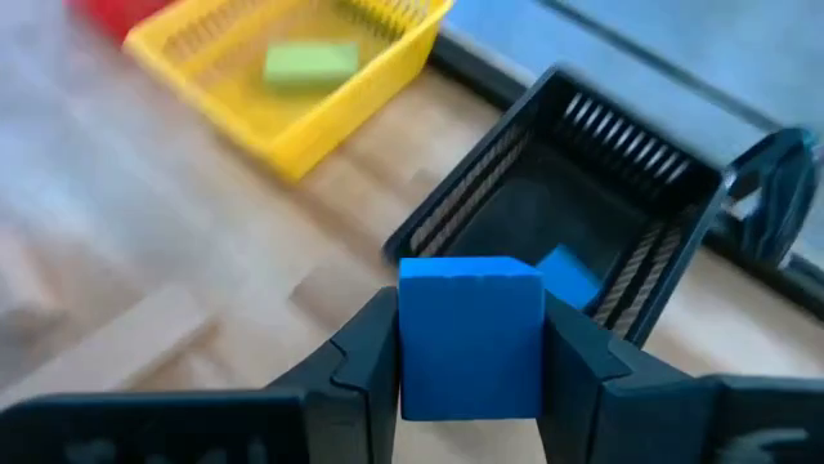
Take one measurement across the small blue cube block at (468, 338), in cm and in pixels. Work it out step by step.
Actual size ≈ 2.9 cm
Opposite edges: (399, 338), (542, 338)
Apparent size = 542 - 399 = 143 px
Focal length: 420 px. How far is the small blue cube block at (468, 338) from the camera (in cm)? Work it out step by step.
Distance = focal length × actual size / apparent size = 420 × 2.9 / 143 = 8.5 cm
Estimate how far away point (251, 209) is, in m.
0.247
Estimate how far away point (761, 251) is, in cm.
23.0
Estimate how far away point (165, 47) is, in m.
0.232
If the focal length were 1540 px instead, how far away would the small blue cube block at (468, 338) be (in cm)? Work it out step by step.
Distance = focal length × actual size / apparent size = 1540 × 2.9 / 143 = 31.2 cm
